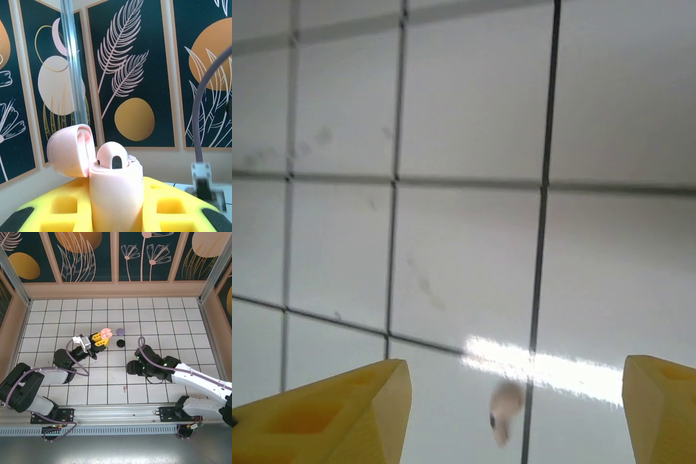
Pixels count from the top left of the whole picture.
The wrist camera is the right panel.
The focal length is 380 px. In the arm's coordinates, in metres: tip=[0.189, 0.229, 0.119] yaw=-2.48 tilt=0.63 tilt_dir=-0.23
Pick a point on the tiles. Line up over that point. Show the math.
Tiles: at (643, 116)
Where the gripper would land: (604, 306)
Offset right in the image ≈ 0.021 m
Offset up in the image ≈ 0.091 m
Image right, in the arm's axes = (cos(yaw), sin(yaw)) = (cos(-2.48), sin(-2.48)) = (-0.789, -0.614)
Image up, in the arm's axes = (-sin(yaw), cos(yaw)) = (0.614, -0.789)
Move = offset right × image right + offset up × image up = 0.021 × (-0.789, -0.614) + 0.091 × (0.614, -0.789) = (0.039, -0.085) m
Target = tip + move = (0.189, 0.229) + (0.039, -0.085) = (0.228, 0.144) m
Length of the move = √(0.039² + (-0.085)²) = 0.094 m
Lined up to begin with (within 0.02 m)? 0.094 ≥ 0.02, so no
